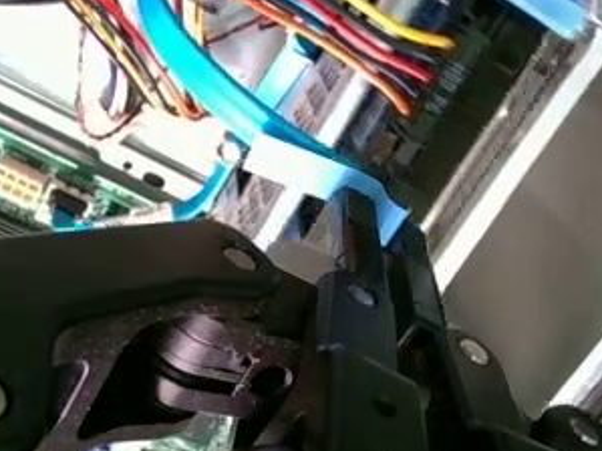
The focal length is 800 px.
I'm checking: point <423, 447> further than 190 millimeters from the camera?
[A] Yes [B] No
B
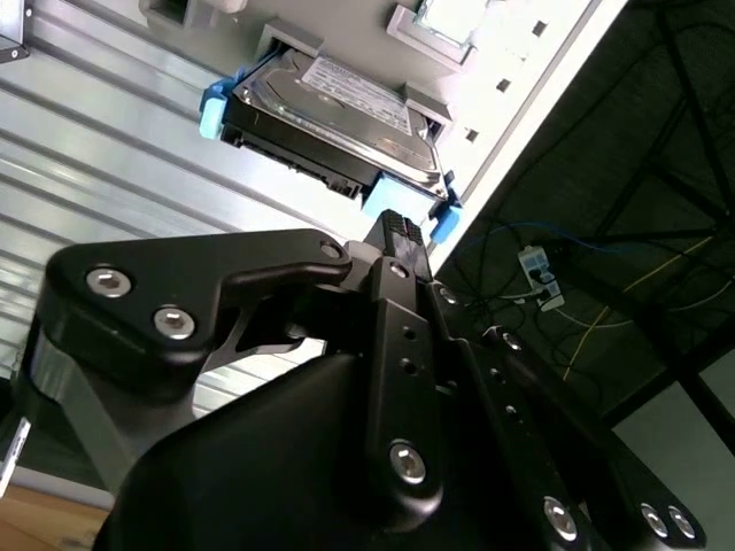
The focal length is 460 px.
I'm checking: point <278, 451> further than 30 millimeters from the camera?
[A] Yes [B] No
A
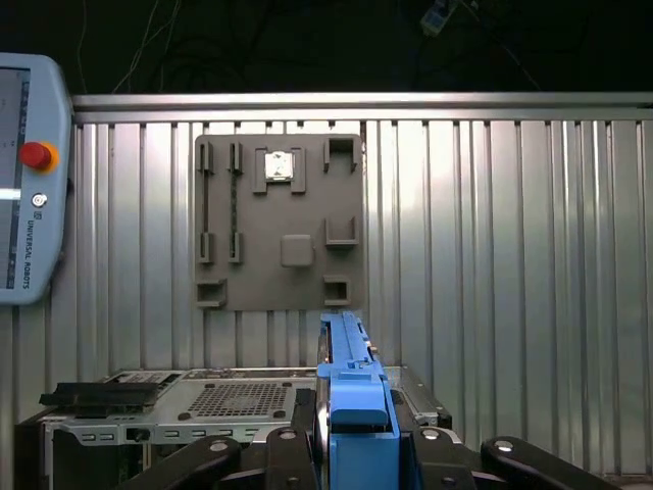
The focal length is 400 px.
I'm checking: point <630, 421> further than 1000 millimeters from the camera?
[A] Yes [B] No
B
